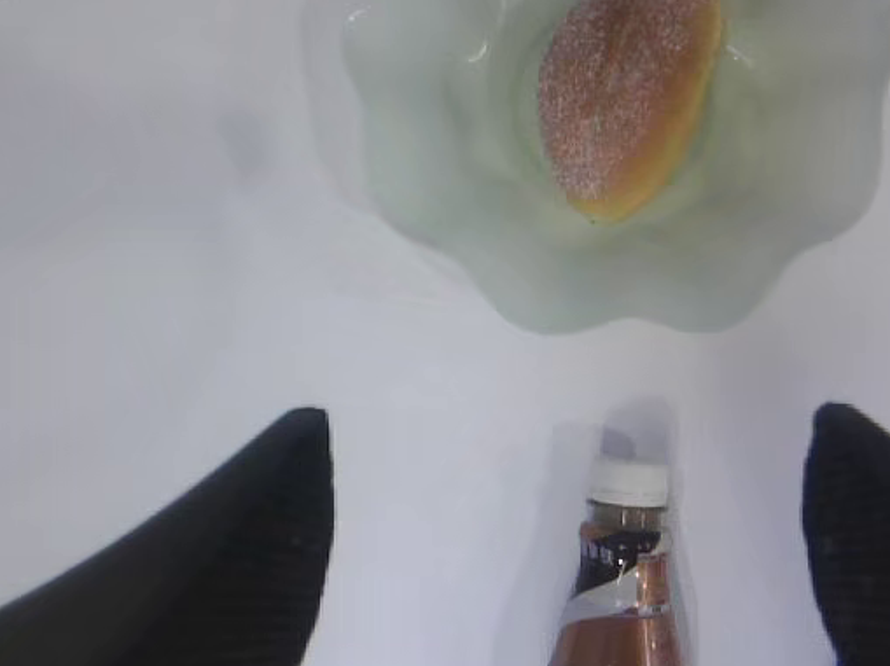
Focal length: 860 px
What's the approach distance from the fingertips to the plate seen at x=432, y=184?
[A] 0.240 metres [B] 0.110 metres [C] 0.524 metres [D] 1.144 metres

[A]

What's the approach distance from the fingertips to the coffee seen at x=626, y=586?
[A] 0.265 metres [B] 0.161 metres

[B]

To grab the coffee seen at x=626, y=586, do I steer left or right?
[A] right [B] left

[A]

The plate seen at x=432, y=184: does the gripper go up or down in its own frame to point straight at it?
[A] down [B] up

[A]

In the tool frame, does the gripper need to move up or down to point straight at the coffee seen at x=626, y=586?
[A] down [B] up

[A]

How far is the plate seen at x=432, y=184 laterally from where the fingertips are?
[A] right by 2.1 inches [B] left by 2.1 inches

[B]

